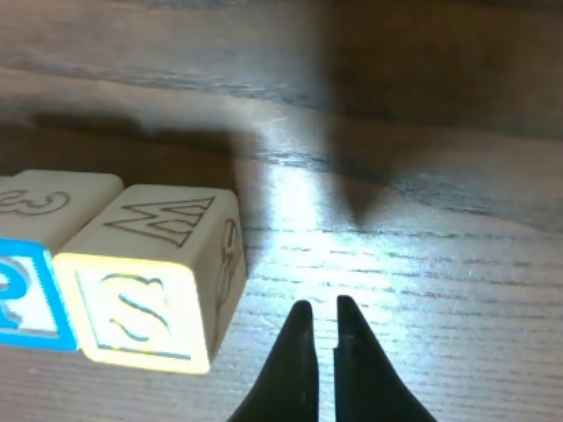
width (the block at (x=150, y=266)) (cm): 4.2
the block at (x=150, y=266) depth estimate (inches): 3.3
